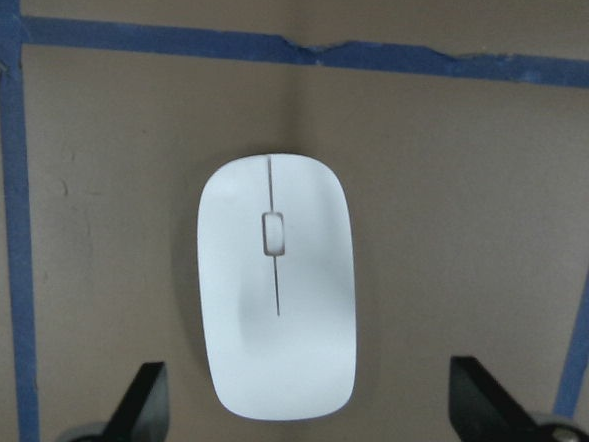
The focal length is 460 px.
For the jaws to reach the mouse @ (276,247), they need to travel 0.010 m left, 0.041 m up and 0.013 m forward.
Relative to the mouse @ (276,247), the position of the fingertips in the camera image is lower.
